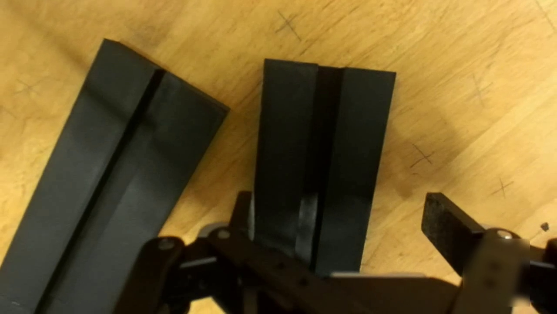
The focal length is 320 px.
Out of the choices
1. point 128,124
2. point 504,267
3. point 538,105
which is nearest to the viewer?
point 504,267

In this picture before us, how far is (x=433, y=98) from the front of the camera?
0.172 m

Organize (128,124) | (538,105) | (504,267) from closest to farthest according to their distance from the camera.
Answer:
(504,267)
(128,124)
(538,105)

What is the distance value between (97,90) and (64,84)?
27 millimetres

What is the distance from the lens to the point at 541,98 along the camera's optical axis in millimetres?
175

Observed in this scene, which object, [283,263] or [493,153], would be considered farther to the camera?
[493,153]

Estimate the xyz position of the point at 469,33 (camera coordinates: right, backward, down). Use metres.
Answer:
(0.097, -0.164, -0.064)

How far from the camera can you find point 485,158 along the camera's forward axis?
0.183m

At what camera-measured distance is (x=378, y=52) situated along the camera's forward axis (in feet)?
0.540

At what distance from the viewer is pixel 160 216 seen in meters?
0.171

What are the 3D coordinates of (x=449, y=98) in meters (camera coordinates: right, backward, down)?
(0.092, -0.173, -0.033)

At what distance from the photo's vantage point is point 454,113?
17.5 centimetres

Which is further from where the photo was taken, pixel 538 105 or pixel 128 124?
pixel 538 105

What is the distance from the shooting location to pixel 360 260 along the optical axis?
181 millimetres

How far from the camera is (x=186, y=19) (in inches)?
6.15

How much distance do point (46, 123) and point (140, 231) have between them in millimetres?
74

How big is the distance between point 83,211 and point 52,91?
0.063 m

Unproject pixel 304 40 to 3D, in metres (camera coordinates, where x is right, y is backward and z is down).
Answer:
(0.012, -0.161, -0.060)

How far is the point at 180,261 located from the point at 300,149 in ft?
0.269

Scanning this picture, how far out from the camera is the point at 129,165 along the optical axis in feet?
0.543

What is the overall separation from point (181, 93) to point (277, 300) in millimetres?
110

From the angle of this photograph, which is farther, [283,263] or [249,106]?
[249,106]

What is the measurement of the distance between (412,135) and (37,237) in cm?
20.8
